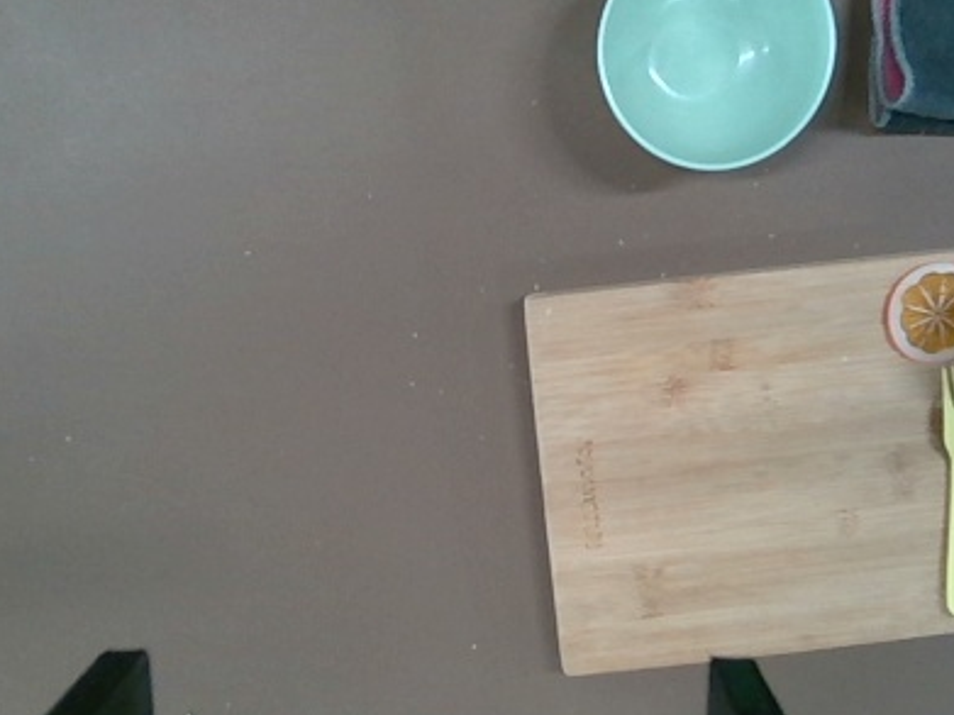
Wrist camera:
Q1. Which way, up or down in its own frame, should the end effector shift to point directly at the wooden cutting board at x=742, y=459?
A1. You'd move down.

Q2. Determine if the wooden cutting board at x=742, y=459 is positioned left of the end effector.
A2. No.

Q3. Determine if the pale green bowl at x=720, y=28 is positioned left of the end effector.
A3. No.

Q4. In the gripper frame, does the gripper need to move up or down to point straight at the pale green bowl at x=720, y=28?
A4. It's up.

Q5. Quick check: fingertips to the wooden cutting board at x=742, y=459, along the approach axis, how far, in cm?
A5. Estimated 38.6cm.

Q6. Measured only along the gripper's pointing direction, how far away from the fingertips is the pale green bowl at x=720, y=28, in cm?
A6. 36.5cm from the fingertips.

